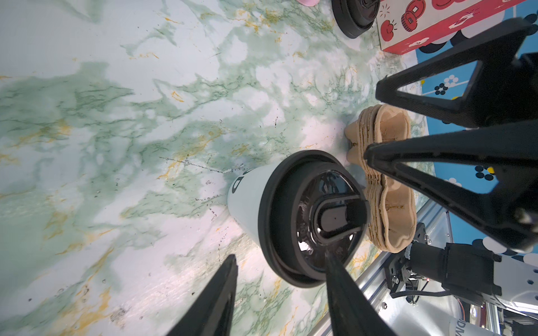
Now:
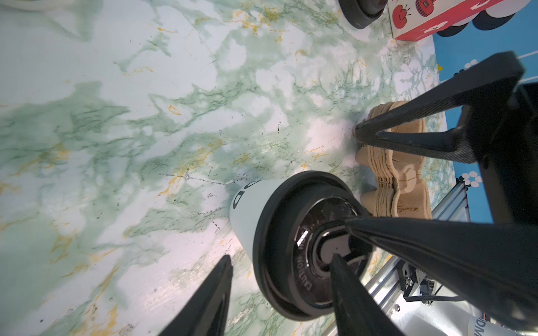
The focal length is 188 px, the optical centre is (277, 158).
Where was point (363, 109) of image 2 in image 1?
[353, 111]
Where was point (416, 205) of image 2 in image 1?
[402, 203]
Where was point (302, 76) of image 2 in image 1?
[298, 76]
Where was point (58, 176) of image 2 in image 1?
[59, 151]
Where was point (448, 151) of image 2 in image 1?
moved
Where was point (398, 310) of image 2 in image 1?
[385, 308]
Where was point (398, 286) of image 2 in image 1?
[384, 285]
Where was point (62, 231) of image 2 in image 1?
[58, 208]
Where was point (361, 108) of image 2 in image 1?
[352, 111]
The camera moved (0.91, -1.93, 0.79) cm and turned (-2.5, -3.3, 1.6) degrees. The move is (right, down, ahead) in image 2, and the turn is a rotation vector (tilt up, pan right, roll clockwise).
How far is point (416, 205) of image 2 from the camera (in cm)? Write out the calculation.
Same point in image 1: (402, 203)
Lens distortion: small
With the camera's turn undone = (402, 203) rotated by (2.5, 3.3, -1.6) degrees = (418, 192)
Parallax in y = 192 - 205 = -13 px
Pixels from centre = 192 - 158 = 34 px
Depth = (focal length × move down - pixels from centre × move ahead) / parallax = (188 × (-1.93) - 34 × 0.79) / (-13) = (-362.84 - 26.86) / (-13) = -389.7 / (-13) = 30.0 cm
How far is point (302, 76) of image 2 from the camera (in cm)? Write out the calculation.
Same point in image 1: (298, 76)
Lens distortion: small, but non-square pixels can throw off triangulation
Depth ≈ 26.6 cm
